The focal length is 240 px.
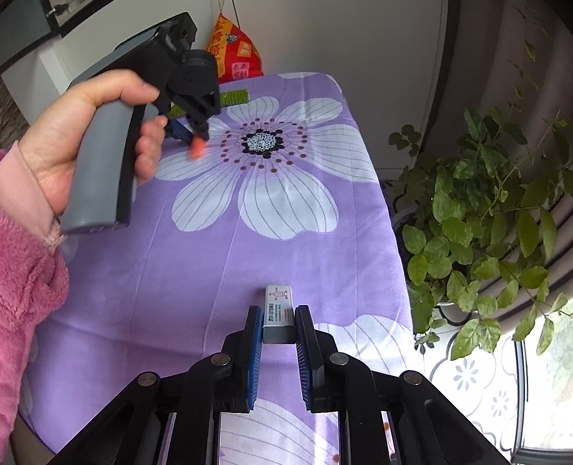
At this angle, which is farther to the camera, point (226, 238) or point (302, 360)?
point (226, 238)

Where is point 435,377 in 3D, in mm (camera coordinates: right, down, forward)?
(429, 399, 501)

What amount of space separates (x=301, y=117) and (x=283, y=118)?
2.3 centimetres

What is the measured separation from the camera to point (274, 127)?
268 millimetres

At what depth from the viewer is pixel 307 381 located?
71mm

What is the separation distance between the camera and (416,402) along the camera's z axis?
0.051 metres

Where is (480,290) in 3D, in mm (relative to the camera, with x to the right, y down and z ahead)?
(370, 101, 343)

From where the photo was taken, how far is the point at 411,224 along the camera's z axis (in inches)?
20.28

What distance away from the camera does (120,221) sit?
96 millimetres

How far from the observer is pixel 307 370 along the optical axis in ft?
0.238

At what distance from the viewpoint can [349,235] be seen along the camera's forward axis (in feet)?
0.595

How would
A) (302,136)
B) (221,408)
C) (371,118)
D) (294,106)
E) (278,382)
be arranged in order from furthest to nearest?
1. (371,118)
2. (294,106)
3. (302,136)
4. (278,382)
5. (221,408)

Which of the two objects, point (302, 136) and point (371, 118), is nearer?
point (302, 136)

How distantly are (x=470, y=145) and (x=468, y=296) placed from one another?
245 millimetres

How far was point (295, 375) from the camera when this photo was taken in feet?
0.428

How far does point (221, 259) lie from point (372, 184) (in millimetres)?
145

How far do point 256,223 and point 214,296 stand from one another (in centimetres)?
6.8

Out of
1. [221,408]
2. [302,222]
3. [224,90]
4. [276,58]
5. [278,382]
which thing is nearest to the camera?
[221,408]

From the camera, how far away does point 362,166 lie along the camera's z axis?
0.725 feet

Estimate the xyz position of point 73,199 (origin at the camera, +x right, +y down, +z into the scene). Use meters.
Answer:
(-0.096, -0.018, 0.078)

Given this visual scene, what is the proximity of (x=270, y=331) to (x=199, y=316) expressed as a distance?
0.236ft

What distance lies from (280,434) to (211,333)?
8.3cm
